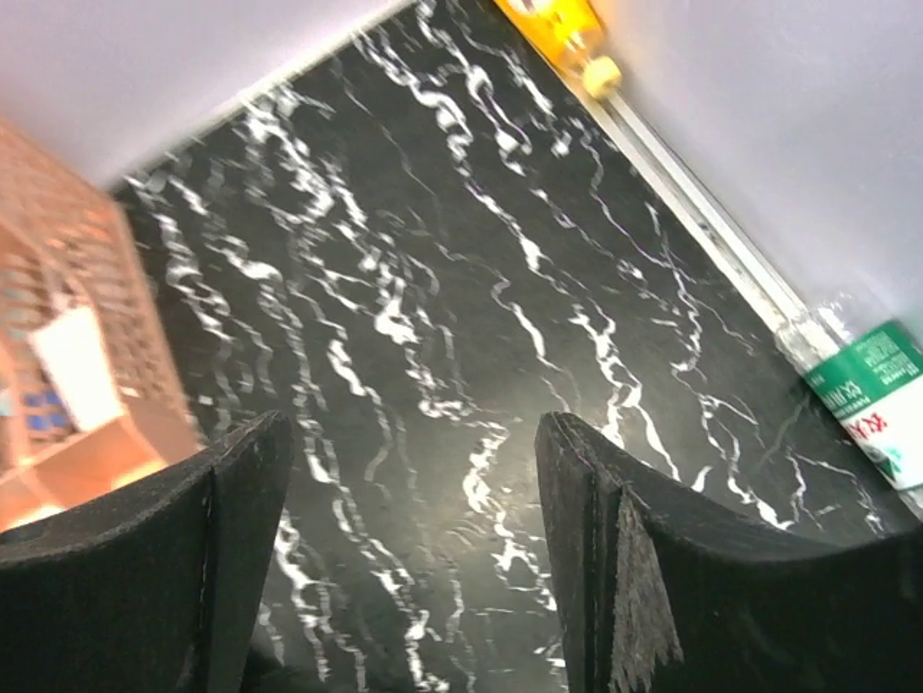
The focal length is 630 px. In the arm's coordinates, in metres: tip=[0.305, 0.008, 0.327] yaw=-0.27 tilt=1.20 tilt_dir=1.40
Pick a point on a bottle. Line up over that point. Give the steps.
Bottle: pixel (902, 410)
Going straight down, the gripper lands at: (533, 509)
Gap right in the image ≈ 0.228 m
Gap up in the image ≈ 0.049 m
Image right, in the arm's axes = (cos(yaw), sin(yaw)) = (cos(-0.27), sin(-0.27)) = (0.964, -0.267)
Image up, in the arm's axes = (-sin(yaw), cos(yaw)) = (0.267, 0.964)
Move = gap right × image right + gap up × image up = 0.228 × (0.964, -0.267) + 0.049 × (0.267, 0.964) = (0.233, -0.014) m
Target = tip + move = (0.305, 0.008) + (0.233, -0.014) = (0.538, -0.006) m
Length of the move = √(0.233² + (-0.014)²) = 0.233 m
Lined up before the move (within 0.02 m)? 0.233 ≥ 0.02, so no
